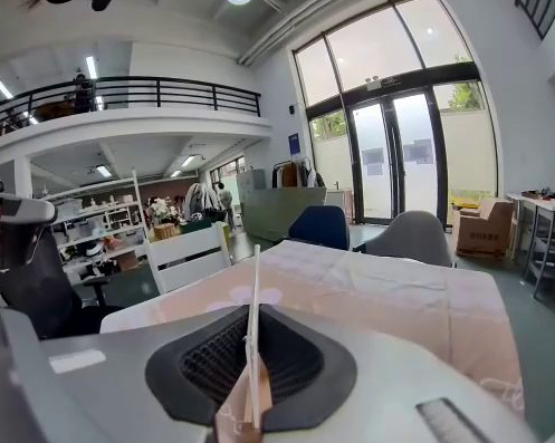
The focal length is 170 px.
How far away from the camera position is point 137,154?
3563 millimetres

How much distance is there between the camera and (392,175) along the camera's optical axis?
111.97 inches

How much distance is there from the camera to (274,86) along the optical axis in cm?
371.8

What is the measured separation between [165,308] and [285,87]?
4751mm

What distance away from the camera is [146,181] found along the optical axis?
547.2 centimetres

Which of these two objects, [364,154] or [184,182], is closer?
[364,154]

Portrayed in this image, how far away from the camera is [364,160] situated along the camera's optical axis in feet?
10.298

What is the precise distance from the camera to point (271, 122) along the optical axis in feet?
13.398

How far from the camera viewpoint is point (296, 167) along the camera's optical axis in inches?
140.69

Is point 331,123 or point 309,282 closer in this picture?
point 309,282

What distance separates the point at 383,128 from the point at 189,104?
396.0cm

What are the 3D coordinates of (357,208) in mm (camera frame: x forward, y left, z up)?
(3454, -1708, 284)

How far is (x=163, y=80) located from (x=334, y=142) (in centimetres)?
390.1

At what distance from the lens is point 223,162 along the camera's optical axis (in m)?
5.831

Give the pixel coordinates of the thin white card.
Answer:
(256,287)

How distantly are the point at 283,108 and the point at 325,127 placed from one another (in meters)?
1.171

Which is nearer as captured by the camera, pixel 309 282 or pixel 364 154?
pixel 309 282

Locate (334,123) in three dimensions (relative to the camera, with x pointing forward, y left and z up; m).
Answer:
(3.334, -1.270, 2.122)
